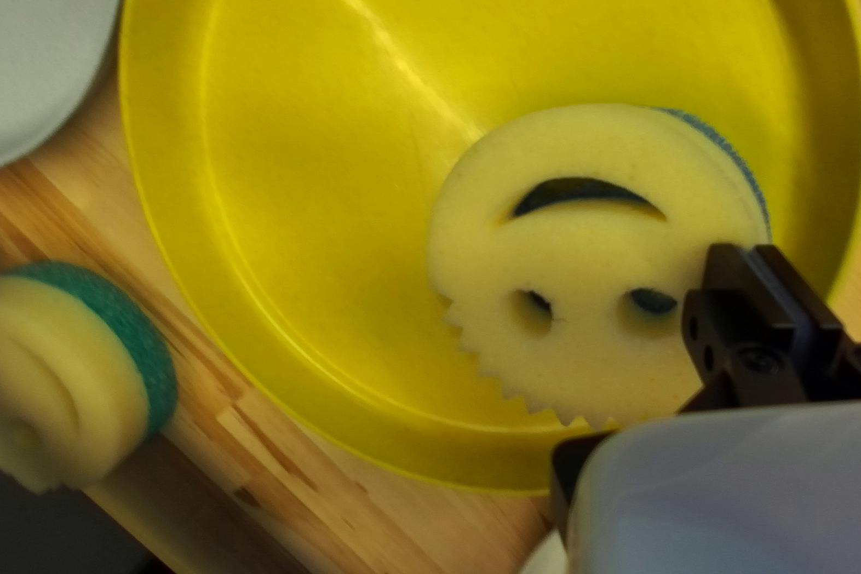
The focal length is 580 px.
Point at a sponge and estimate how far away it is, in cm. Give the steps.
Position in the image: (78, 376)
Endpoints: (79, 267), (79, 487)
Size in the image = 487 - 267 = 220 px
Physical size ~ 10.2 cm
Distance = focal length * physical size / size in the image = 580 * 10.2 / 220 = 26.9 cm
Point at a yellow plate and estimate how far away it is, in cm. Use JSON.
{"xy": [316, 90], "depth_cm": 21.4}
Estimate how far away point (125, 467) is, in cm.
32.1
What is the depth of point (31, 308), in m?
0.244
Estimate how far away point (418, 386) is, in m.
0.256
